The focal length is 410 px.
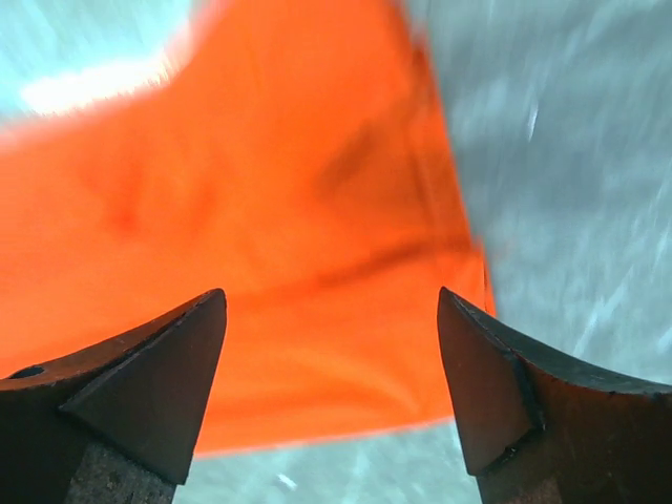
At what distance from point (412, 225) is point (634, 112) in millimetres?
109

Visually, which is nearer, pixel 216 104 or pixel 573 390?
pixel 573 390

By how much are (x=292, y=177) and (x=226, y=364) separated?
0.114 metres

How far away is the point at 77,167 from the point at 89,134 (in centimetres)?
1.7

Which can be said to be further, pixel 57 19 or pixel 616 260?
pixel 616 260

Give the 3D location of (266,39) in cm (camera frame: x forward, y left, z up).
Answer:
(16.7, 3.2, 8.5)

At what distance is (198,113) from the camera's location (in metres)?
0.178

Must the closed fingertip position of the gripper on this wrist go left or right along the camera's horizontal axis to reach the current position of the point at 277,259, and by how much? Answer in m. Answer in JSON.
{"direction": "left", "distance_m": 0.028}

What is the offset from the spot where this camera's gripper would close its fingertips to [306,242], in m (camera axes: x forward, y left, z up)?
(0.053, 0.013, 0.022)

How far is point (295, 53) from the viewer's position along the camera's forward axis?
0.169m

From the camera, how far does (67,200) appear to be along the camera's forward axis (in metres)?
0.193

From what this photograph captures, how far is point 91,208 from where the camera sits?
0.639 ft

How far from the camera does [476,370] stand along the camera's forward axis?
104mm

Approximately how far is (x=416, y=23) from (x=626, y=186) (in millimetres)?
125

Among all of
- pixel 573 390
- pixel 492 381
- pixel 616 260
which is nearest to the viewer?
pixel 573 390

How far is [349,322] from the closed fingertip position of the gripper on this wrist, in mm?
75

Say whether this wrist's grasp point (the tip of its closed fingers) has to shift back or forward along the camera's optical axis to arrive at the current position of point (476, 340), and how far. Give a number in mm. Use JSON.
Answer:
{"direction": "back", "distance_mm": 46}

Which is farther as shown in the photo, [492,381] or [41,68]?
[41,68]

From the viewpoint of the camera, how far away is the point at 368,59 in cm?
17.0

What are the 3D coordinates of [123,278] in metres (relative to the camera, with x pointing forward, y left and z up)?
(0.210, 0.113, -0.015)

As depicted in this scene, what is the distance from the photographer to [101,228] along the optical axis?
199 millimetres

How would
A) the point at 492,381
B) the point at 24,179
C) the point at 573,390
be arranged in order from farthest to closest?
1. the point at 24,179
2. the point at 492,381
3. the point at 573,390

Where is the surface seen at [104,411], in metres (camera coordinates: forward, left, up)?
(0.075, 0.044, -0.030)

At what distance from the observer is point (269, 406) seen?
0.804 ft

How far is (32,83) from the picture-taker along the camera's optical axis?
0.568 ft

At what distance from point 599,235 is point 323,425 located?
187 mm

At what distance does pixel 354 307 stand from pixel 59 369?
0.494 ft
